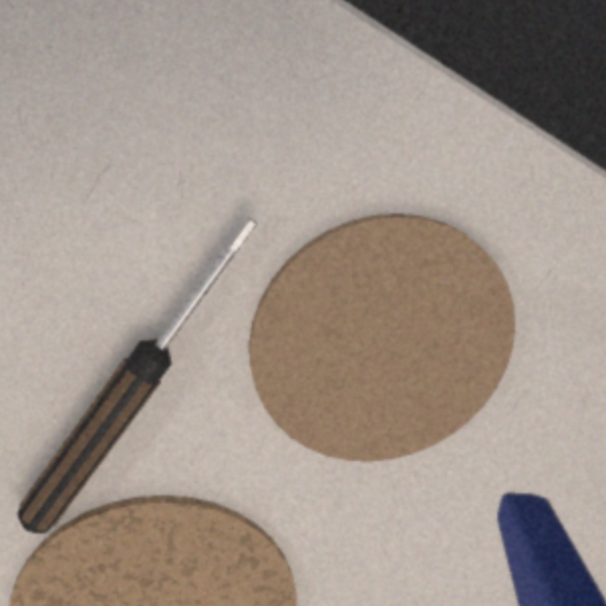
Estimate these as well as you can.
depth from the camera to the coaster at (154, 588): 25.8 centimetres
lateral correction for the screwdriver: left
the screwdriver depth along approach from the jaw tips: 8.4 centimetres
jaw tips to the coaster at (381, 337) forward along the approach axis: 10.8 centimetres
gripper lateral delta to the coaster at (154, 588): left by 2.9 centimetres
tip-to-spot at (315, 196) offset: right by 2.1 centimetres, up by 0.1 centimetres, forward by 11.5 centimetres
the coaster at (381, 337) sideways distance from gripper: right by 4.4 centimetres
